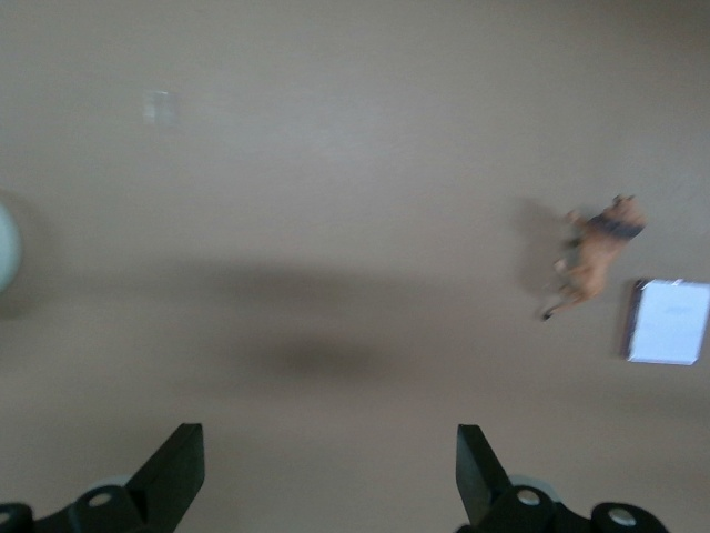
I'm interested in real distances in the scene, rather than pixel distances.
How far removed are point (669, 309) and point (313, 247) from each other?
1.241 feet

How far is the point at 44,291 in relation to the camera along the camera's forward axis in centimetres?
38.4

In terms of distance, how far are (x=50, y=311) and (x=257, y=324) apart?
186 millimetres

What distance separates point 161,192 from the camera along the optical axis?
1.251 ft

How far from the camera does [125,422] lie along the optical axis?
412mm

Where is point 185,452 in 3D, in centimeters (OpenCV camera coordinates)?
(-5.5, 5.8, 13.6)

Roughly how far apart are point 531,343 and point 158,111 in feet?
1.374

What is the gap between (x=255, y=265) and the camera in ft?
1.315

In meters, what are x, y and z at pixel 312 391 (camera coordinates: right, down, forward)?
(-0.046, 0.119, 0.426)

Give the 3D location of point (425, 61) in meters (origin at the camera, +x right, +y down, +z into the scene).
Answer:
(0.060, -0.189, 0.386)

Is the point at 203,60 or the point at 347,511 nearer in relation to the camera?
the point at 203,60

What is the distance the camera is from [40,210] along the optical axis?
373 mm

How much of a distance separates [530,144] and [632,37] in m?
0.137

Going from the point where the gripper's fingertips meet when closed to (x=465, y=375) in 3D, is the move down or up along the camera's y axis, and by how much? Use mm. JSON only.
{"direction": "down", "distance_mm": 45}

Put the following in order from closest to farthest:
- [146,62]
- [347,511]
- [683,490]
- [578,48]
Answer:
[146,62]
[578,48]
[347,511]
[683,490]

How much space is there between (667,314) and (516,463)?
0.225 m

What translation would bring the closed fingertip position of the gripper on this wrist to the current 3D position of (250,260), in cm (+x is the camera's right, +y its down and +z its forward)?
(-9.0, -7.2, 23.5)

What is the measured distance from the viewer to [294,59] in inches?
14.74

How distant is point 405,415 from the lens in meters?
0.441

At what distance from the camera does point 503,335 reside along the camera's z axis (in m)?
0.438

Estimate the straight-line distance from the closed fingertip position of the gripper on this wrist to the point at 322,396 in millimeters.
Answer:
273

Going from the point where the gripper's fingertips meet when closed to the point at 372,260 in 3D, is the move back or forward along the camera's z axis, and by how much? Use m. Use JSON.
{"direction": "forward", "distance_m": 0.247}

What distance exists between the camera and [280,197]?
1.289 feet

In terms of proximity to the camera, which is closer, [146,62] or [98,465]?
[146,62]

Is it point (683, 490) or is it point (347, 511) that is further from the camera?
point (683, 490)

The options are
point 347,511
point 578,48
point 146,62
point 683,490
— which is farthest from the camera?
point 683,490

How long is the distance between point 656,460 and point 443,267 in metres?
0.342
